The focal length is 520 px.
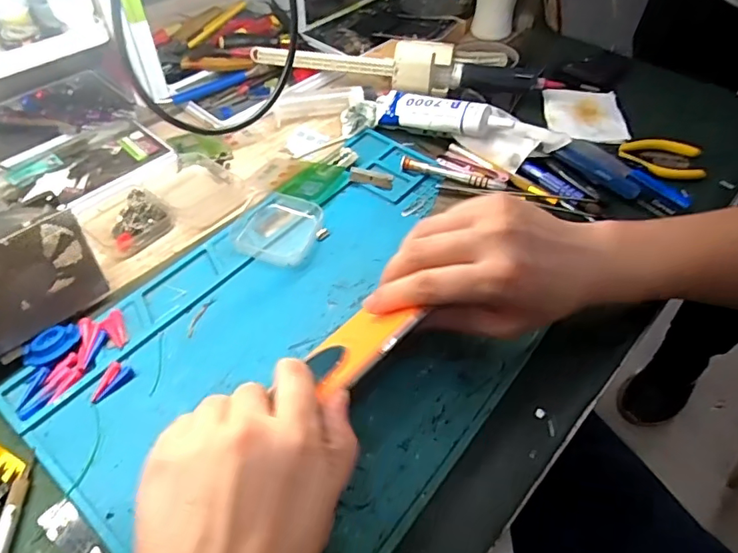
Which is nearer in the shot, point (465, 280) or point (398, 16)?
point (465, 280)

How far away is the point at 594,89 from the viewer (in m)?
0.553

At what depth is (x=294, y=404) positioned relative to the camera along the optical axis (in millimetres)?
248

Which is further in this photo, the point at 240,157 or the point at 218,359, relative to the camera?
the point at 240,157

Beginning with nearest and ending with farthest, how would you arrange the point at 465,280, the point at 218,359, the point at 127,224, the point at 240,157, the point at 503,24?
the point at 465,280, the point at 218,359, the point at 127,224, the point at 240,157, the point at 503,24

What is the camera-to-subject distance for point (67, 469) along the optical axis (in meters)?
0.301

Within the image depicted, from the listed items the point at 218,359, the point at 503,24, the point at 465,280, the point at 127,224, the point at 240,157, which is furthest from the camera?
the point at 503,24

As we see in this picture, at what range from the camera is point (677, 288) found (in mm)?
341

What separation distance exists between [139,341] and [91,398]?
46 mm

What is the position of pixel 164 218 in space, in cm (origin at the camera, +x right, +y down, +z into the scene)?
(-16.9, -4.8, 42.7)

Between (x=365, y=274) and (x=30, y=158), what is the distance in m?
0.339

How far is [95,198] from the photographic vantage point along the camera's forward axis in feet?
1.439

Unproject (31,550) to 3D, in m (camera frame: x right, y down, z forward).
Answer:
(-0.177, 0.144, 0.276)

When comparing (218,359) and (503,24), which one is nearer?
(218,359)

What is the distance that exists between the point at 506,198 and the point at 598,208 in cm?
16.3

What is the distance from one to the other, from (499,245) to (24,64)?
43.0 centimetres

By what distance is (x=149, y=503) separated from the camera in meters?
0.215

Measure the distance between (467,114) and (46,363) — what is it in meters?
0.381

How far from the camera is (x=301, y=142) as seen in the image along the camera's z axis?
1.666ft

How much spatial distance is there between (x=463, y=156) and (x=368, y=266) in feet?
0.518

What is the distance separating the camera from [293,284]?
39.0 cm

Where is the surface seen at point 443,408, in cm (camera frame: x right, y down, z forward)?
(4.6, 8.2, 33.1)

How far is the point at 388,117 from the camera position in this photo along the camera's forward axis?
0.505 m
